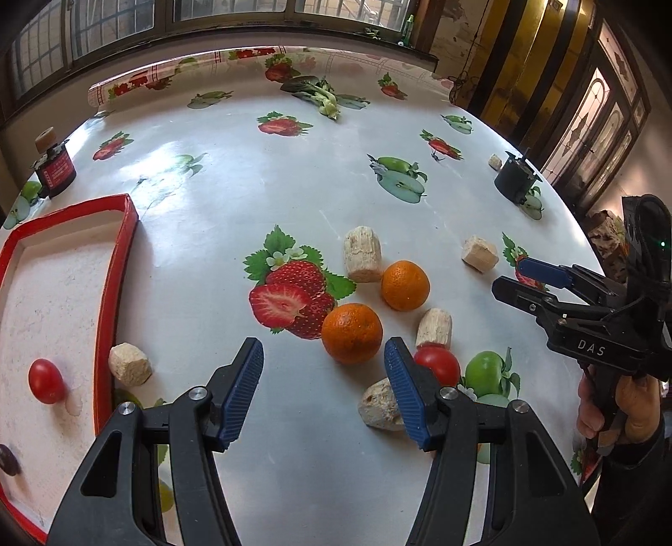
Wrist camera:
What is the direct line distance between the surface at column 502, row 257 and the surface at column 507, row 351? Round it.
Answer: About 11 cm apart.
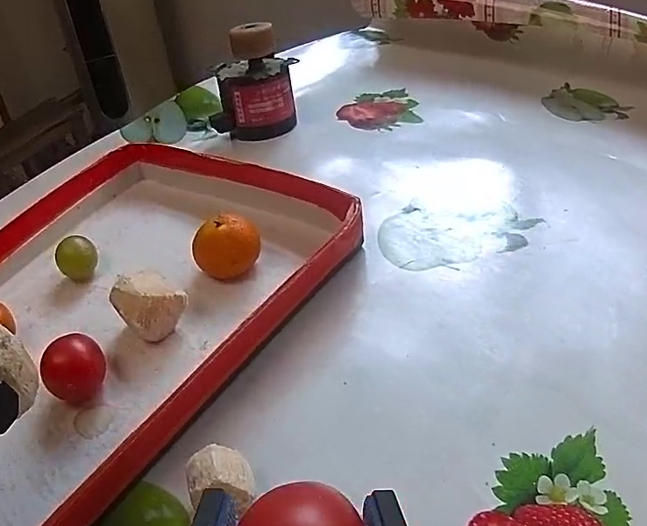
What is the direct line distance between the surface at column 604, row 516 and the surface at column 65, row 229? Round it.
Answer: About 36 cm apart.
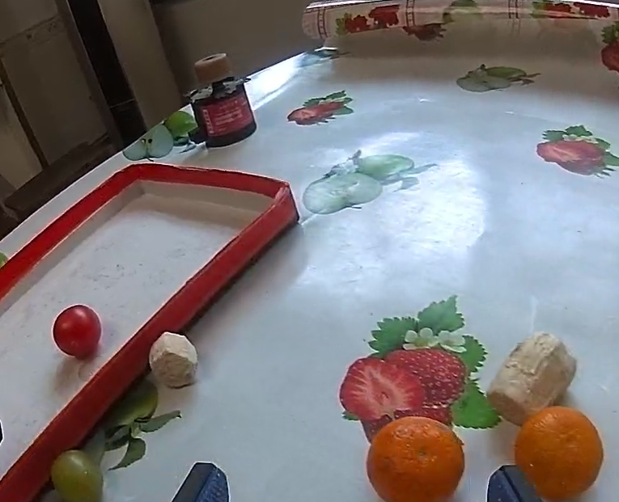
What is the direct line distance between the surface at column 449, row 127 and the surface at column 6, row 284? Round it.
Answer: About 40 cm apart.
